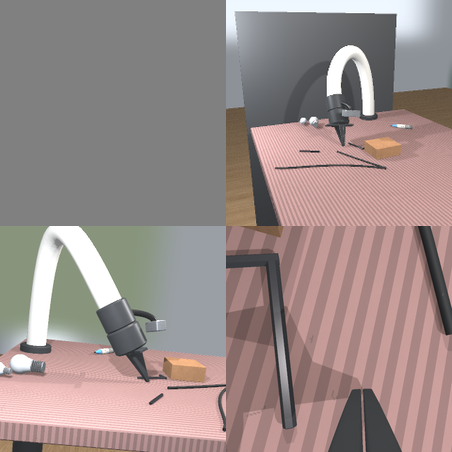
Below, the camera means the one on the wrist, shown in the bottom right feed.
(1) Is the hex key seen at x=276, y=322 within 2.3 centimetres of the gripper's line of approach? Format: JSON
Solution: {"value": false}
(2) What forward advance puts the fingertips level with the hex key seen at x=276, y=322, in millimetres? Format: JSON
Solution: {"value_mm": 8}
